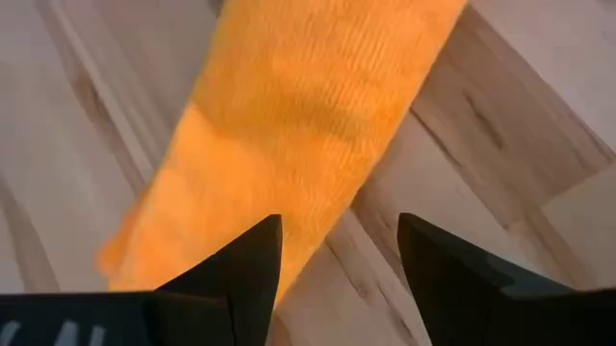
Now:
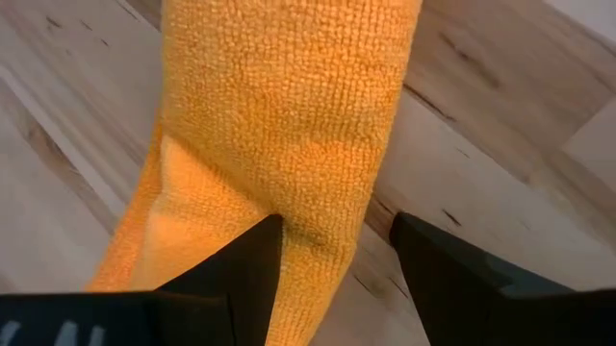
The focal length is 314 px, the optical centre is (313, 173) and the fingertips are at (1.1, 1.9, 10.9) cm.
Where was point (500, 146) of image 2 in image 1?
[495, 196]
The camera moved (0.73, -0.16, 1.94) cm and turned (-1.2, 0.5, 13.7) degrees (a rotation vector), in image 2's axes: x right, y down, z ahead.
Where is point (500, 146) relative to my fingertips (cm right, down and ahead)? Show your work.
Match in image 1: (495, 196)
Lens distortion: small
Corrected for the turn = (495, 196) rotated by (1.2, -0.5, -13.7) degrees = (491, 146)
Shift in x = 491 - 500 = -9 px, too small to triangulate
Depth ≈ 9.0 cm
Right of the camera = (x - centre x) · depth / focal length = (500 - 313) · 9.0 / 314 = 5.4 cm
Down from the camera = (y - centre y) · depth / focal length = (146 - 173) · 9.0 / 314 = -0.8 cm
Offset = (right, down, depth) - fingertips = (5.4, -0.8, 9.0) - (1.1, 1.9, 10.9) = (4.3, -2.7, -1.9) cm
Between the fingers? no
